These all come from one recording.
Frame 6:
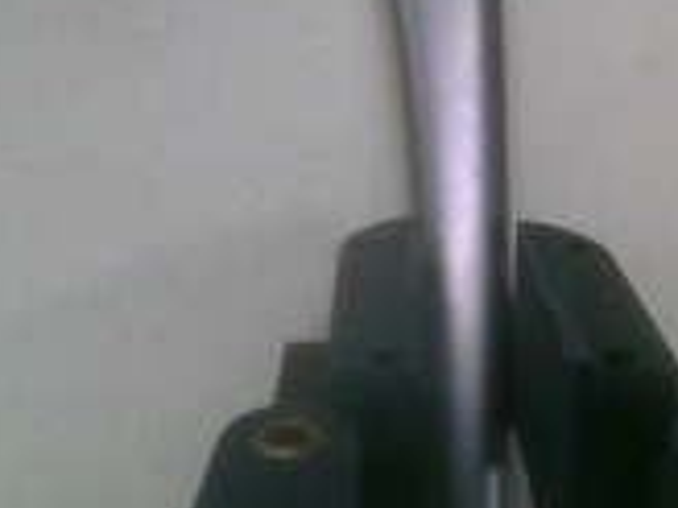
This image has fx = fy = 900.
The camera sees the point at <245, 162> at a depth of 11.7 cm.
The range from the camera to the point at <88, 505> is 10.8 cm.
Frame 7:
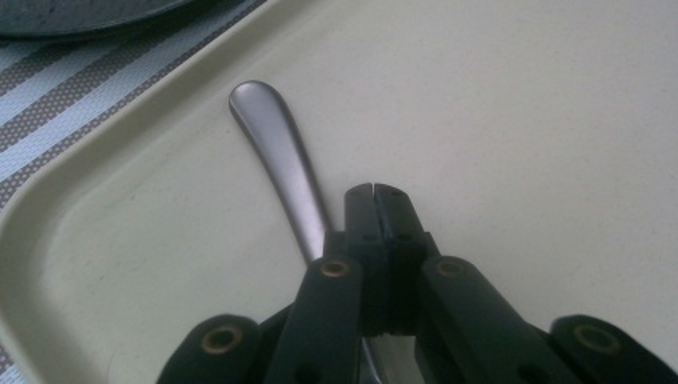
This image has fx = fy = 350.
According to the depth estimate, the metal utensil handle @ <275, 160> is 11.8 cm from the camera.
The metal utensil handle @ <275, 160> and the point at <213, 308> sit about 5.1 cm from each other.
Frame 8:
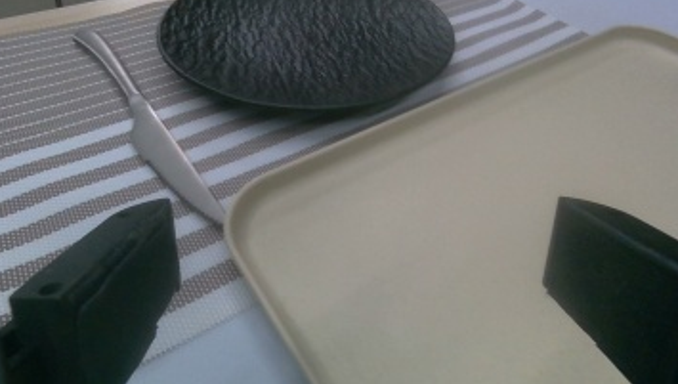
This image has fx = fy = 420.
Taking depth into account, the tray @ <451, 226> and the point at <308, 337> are 8.9 cm apart.
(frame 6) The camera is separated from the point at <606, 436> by 7.3 cm.
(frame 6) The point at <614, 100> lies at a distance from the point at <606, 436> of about 6.4 cm.
